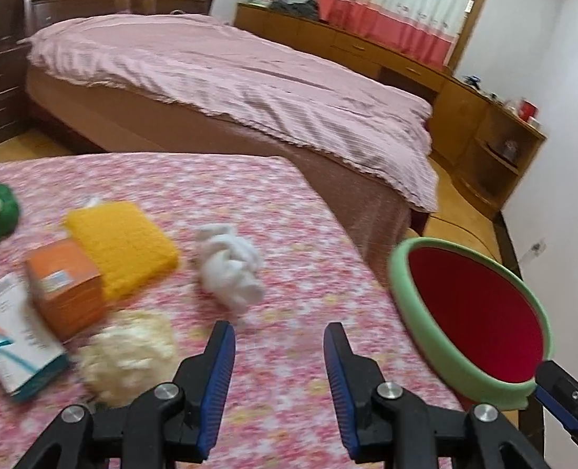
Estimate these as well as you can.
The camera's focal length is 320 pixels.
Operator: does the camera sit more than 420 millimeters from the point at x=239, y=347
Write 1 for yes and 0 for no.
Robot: 0
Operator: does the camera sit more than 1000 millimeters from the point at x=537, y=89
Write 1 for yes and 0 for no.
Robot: 1
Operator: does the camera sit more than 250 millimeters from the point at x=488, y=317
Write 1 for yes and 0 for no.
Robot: 1
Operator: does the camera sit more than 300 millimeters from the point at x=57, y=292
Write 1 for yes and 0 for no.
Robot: 0
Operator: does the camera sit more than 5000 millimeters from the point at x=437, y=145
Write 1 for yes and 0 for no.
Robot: 0
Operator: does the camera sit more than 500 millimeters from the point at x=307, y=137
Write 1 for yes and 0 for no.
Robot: 1
